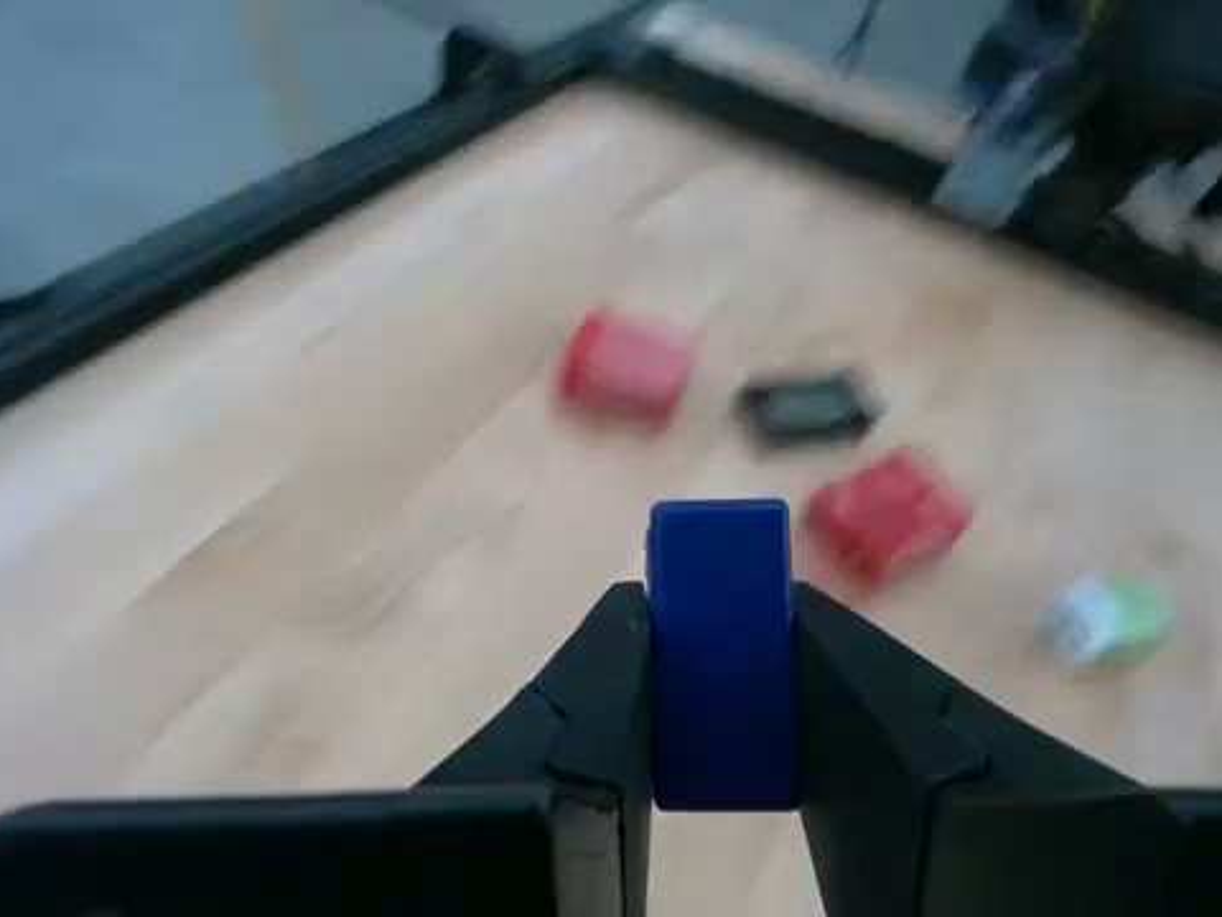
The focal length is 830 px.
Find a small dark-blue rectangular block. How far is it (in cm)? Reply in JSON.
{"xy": [719, 538], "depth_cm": 9.6}
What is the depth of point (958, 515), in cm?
34.9
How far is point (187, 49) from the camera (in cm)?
229.2
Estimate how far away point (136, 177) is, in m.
1.857
